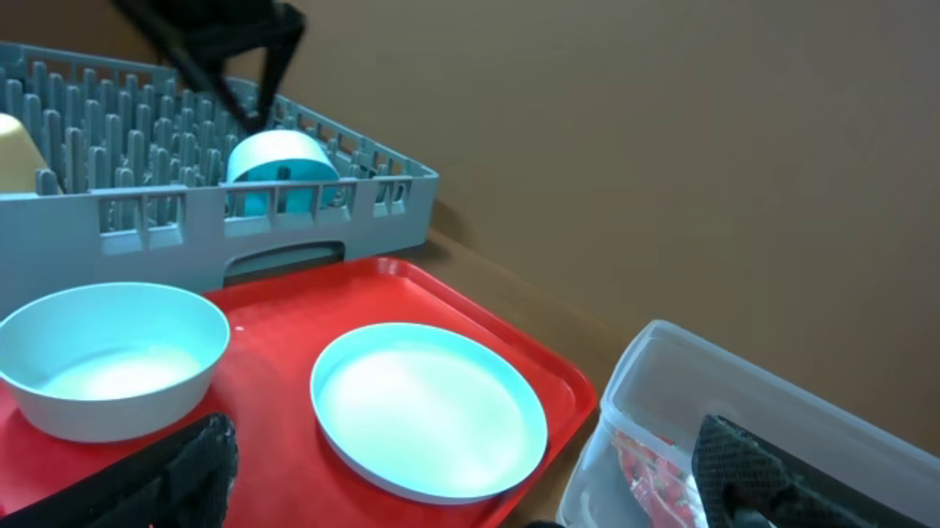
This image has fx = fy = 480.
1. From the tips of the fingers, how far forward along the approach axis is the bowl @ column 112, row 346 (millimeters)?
203 millimeters in the pointing direction.
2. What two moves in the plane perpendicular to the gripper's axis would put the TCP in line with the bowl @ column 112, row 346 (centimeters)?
Go 25.0 centimeters to the left and 12.1 centimeters down.
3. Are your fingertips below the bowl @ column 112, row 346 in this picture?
Yes.
